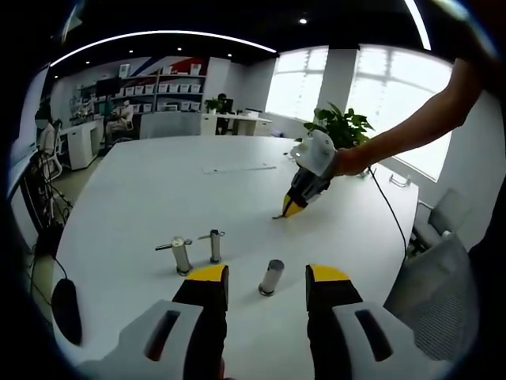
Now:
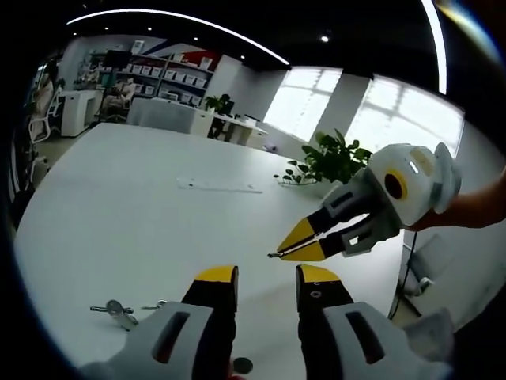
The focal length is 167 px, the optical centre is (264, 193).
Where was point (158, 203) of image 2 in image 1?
[191, 186]
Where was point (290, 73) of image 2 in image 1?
[279, 60]
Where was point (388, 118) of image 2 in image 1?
[382, 83]
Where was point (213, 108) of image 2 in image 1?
[214, 110]
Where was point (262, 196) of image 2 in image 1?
[276, 170]
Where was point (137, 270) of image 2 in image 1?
[183, 230]
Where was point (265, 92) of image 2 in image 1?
[260, 83]
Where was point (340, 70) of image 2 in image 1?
[326, 47]
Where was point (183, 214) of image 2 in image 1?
[213, 189]
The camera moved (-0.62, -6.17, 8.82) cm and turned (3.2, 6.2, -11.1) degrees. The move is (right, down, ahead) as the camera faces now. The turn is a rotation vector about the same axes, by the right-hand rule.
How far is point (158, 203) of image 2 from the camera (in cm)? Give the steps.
In image 1: (191, 186)
Lens distortion: too large to triangulate
Depth ≈ 31.6 cm
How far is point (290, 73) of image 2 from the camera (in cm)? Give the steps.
In image 1: (279, 60)
Lens distortion: too large to triangulate
Depth ≈ 354.7 cm
